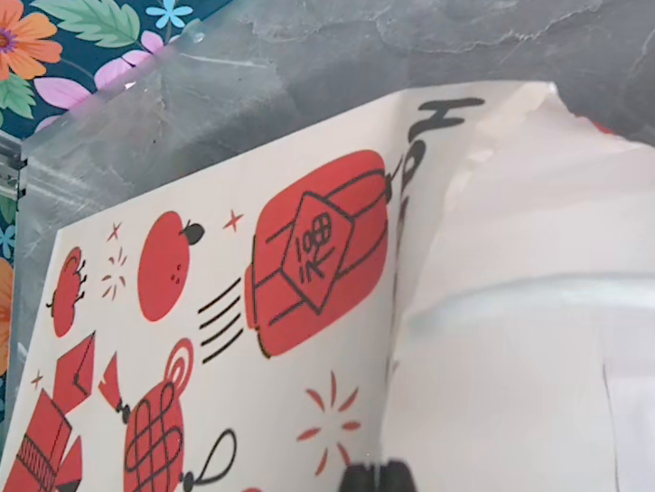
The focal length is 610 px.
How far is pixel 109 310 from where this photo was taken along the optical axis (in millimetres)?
230

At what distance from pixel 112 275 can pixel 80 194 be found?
0.283 m

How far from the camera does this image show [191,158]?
0.438 metres

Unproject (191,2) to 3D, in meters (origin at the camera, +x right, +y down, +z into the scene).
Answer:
(-0.110, -0.188, 0.486)

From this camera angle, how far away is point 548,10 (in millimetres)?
320

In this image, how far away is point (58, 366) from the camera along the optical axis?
0.798 ft

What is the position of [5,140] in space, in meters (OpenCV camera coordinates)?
(-0.292, -0.095, 0.581)

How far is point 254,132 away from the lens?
16.34 inches

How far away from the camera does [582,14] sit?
1.013 feet

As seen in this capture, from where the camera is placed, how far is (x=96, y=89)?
0.549 meters

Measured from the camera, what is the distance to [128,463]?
0.189 meters

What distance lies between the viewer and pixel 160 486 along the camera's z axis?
170 millimetres

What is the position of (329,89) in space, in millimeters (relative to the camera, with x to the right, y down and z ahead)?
(2, -97, 390)

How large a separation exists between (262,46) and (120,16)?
136mm
